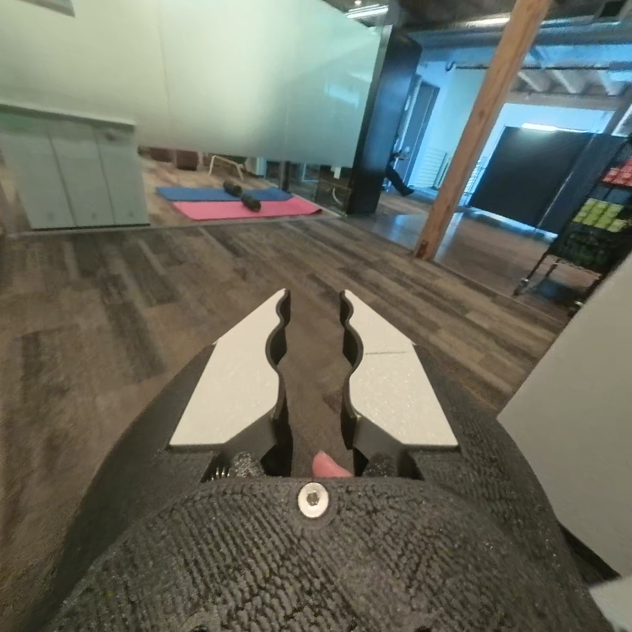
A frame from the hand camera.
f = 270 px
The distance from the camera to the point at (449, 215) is 273.8cm.
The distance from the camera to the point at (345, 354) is 11.3cm.
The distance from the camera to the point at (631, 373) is 67.5cm.
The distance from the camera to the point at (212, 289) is 180.7cm.
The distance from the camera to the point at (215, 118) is 235.2cm.
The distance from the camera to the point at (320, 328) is 166.8cm.
